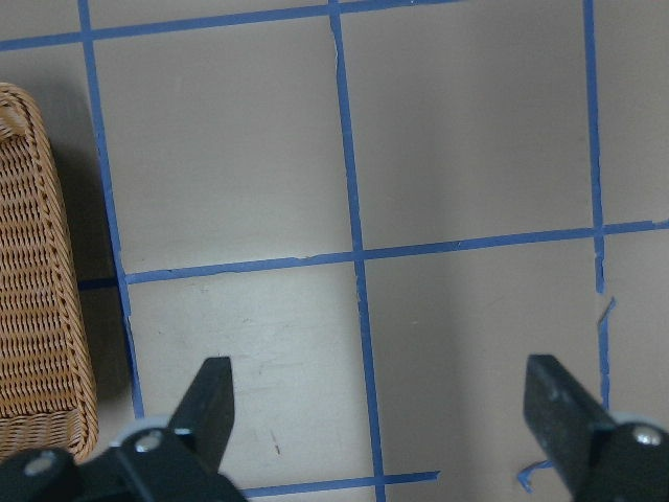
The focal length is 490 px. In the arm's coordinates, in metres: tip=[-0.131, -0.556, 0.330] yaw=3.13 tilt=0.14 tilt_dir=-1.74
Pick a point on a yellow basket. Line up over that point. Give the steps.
Yellow basket: pixel (47, 384)
Where the gripper would land: (355, 265)
Error right in the picture ~ -0.301 m
Error up in the picture ~ -0.110 m
Picture right, in the arm's axes = (cos(yaw), sin(yaw)) = (cos(3.13), sin(3.13)) = (-1.000, 0.012)
Picture up, in the arm's axes = (-sin(yaw), cos(yaw)) = (-0.012, -1.000)
Move = error right * picture right + error up * picture up = -0.301 * (-1.000, 0.012) + (-0.110) * (-0.012, -1.000) = (0.302, 0.106) m
Target = tip + move = (-0.131, -0.556) + (0.302, 0.106) = (0.171, -0.450) m
Distance to move = sqrt(0.302**2 + 0.106**2) = 0.320 m
Already lined up (within 0.02 m)? 0.320 >= 0.02, so no
